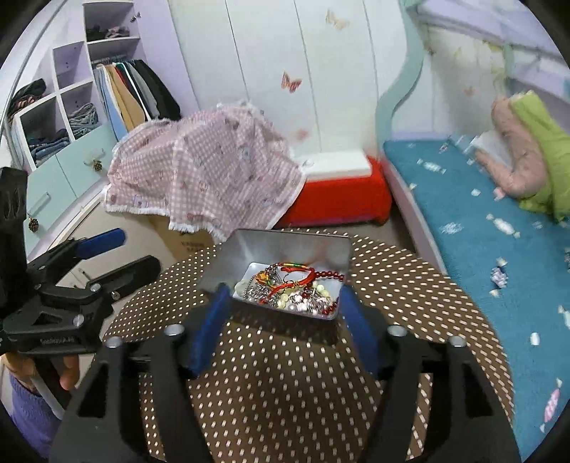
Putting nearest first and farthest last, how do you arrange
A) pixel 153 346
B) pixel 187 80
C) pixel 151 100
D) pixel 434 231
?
pixel 153 346 < pixel 434 231 < pixel 151 100 < pixel 187 80

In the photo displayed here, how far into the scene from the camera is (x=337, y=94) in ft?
3.635

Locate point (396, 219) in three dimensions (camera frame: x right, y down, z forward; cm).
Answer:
(72.8, -8.0, 130.2)

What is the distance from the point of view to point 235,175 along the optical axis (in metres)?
0.973

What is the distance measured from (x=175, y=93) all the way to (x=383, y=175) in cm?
143.2

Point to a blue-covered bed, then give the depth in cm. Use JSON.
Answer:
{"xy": [473, 231], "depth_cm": 56.5}

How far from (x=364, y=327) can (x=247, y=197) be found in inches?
39.94

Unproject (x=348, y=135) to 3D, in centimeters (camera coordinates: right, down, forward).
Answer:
(41.4, -62.2, 127.2)

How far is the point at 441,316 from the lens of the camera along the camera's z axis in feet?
0.604

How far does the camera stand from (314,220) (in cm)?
130.5

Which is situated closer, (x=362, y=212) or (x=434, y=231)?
(x=434, y=231)

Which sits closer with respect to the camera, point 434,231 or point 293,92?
point 434,231

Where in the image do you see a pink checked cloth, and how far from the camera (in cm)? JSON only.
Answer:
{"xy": [202, 177], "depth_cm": 74.1}

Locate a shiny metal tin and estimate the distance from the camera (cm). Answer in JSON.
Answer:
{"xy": [285, 249], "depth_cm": 26.5}

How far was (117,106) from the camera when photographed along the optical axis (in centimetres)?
72.3

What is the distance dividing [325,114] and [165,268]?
51.44 inches

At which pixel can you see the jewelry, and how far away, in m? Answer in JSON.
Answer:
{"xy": [292, 288], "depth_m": 0.257}

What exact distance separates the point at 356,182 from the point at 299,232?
0.986 metres

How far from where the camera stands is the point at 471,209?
642 millimetres

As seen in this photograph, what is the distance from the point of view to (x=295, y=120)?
1.255 m

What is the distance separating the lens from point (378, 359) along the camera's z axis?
62 mm
